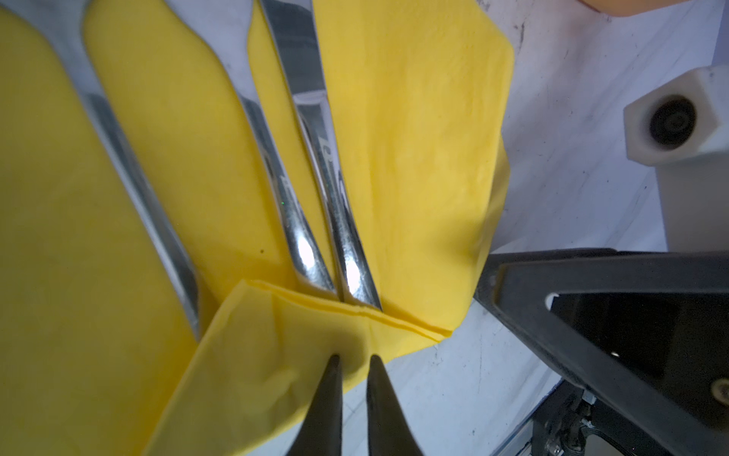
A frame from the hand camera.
nearer to lens (point x=447, y=141 / point x=143, y=166) = Point x=143, y=166.
depth reading for point x=391, y=240 = 102mm.
the utensils at x=302, y=244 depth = 85mm.
lens-to-point x=215, y=108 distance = 68mm.
est. distance the utensils at x=302, y=244 to point x=391, y=240 = 36mm.
point x=151, y=317 observed depth = 70mm.
sensor-to-point x=420, y=222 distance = 104mm.
point x=234, y=371 depth value = 75mm.
